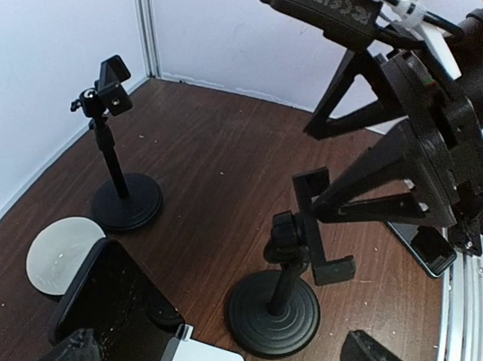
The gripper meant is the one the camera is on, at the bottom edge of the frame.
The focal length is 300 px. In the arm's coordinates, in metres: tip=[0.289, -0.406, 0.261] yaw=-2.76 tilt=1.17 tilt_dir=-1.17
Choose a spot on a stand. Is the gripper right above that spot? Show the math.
Stand: at (128, 200)
Where the gripper would land: below the picture
Gap right in the picture ≈ -0.145 m
Gap up in the picture ≈ 0.268 m
Picture right, in the arm's axes = (cos(yaw), sin(yaw)) = (cos(-2.76), sin(-2.76)) = (-0.928, -0.372)
Picture up, in the arm's axes = (-sin(yaw), cos(yaw)) = (0.372, -0.928)
Move = gap right · picture right + gap up · picture up = -0.145 · (-0.928, -0.372) + 0.268 · (0.372, -0.928) = (0.234, -0.195) m
Goal = tip + move = (0.289, -0.406) + (0.234, -0.195) = (0.523, -0.601) m
Distance to move = √(0.234² + (-0.195)²) = 0.305 m
Lined up (within 0.02 m)? 0.305 ≥ 0.02, so no
